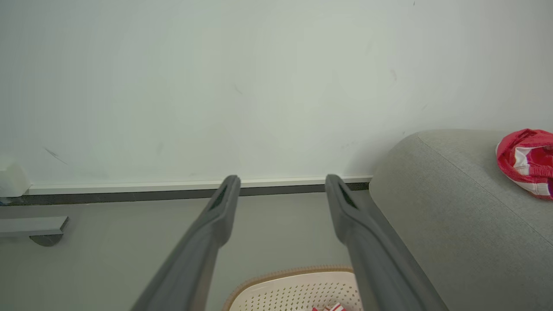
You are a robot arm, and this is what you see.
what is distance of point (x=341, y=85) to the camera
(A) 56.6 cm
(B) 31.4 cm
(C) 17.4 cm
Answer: (A)
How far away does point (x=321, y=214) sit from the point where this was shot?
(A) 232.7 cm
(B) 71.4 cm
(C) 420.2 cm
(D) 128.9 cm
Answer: (B)
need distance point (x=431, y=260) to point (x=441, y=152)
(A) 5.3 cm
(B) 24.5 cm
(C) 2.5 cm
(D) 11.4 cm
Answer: (B)
